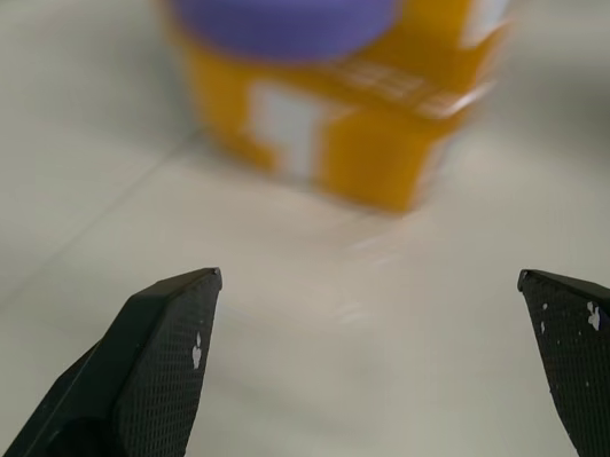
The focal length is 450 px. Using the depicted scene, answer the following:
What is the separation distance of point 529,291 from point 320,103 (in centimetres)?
16.3

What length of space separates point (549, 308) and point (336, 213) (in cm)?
21.0

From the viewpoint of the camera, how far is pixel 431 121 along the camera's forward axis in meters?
0.208

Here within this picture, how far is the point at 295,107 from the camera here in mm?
245

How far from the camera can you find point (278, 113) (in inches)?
10.14

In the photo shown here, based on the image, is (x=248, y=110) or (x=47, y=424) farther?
(x=248, y=110)

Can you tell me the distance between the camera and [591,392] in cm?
7.3

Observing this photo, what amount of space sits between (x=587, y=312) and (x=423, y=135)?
15.5 centimetres

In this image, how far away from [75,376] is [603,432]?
0.268 ft

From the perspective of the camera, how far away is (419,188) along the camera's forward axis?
0.266m

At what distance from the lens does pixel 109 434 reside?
5.7cm

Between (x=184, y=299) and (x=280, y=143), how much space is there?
21.0 centimetres

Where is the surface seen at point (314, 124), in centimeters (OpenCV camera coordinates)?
(0.6, -5.7, 24.9)

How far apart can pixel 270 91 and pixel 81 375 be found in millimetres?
205

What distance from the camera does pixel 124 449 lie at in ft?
0.192

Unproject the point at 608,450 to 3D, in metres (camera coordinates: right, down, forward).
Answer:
(0.049, 0.036, 0.068)

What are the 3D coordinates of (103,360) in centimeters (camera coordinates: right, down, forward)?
(-2.8, 1.8, 6.4)

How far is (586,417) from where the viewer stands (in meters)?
0.074

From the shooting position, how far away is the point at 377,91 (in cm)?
21.0
